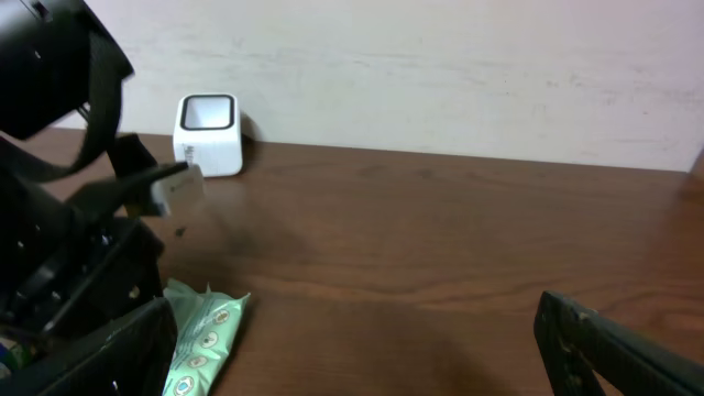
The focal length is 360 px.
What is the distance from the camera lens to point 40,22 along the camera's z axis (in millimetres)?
144

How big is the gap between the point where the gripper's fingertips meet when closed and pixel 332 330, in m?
0.211

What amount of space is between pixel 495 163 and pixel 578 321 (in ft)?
1.836

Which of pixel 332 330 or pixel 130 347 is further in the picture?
pixel 332 330

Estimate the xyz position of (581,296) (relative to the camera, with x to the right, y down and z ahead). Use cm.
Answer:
(22.2, 9.5, 33.8)

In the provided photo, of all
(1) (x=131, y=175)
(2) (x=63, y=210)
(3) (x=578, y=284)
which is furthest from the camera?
(3) (x=578, y=284)

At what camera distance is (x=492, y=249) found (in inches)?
15.48

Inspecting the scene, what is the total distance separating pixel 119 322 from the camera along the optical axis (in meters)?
0.080

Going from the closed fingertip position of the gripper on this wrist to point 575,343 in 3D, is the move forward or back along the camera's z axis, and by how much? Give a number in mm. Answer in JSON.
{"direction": "back", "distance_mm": 20}

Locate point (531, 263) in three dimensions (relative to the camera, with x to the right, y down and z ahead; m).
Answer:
(0.194, 0.071, 0.376)

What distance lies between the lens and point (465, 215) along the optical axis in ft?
1.480

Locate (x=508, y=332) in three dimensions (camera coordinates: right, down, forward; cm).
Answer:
(13.4, 11.4, 29.7)

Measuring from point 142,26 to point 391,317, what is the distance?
560mm

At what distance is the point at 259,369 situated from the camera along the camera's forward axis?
0.260 m

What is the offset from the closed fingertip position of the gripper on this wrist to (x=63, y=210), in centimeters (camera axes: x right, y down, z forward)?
(-14.3, -2.8, 8.3)

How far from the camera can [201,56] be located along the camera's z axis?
1.835 ft

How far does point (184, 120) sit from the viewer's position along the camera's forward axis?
19.51 inches

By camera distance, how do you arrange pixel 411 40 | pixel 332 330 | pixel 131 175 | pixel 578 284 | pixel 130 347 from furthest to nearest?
pixel 411 40 > pixel 578 284 > pixel 332 330 > pixel 131 175 > pixel 130 347

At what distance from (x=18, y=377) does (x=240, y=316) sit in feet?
0.722

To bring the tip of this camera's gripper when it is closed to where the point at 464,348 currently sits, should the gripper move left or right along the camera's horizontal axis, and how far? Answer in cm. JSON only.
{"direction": "right", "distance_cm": 9.2}

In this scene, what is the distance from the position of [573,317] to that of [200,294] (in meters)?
0.276

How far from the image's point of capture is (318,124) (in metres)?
0.603

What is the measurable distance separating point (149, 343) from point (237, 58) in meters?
0.549

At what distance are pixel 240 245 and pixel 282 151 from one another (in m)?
0.249

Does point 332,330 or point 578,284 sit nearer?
point 332,330

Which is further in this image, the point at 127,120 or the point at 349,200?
the point at 127,120

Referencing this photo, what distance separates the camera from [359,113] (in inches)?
23.19
